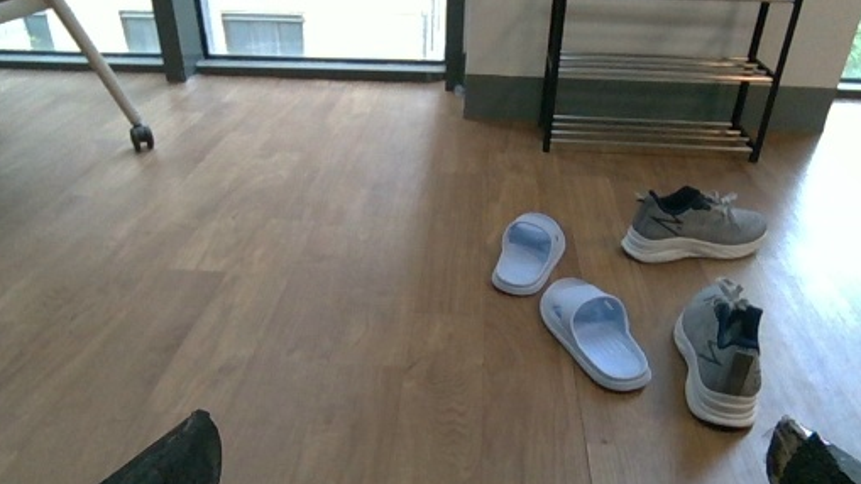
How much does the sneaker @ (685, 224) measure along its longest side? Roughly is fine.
0.2m

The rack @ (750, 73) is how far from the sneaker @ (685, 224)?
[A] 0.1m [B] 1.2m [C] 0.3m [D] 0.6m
D

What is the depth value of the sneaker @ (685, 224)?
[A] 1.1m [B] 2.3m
A

